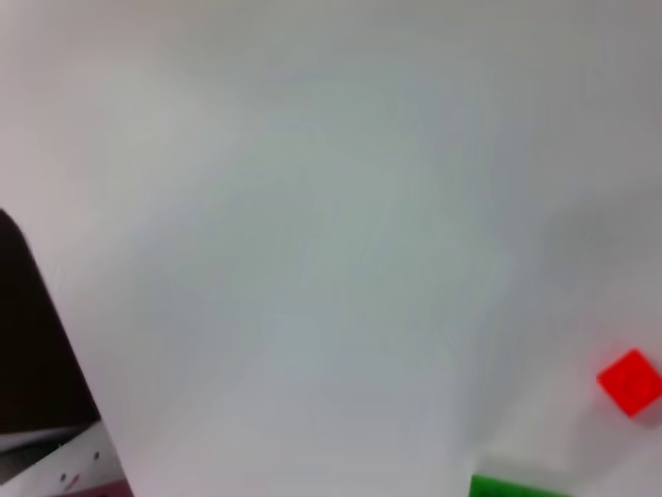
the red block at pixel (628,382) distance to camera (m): 0.206
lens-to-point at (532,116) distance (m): 0.231
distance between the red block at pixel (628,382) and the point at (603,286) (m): 0.033
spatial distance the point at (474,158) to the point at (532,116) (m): 0.025
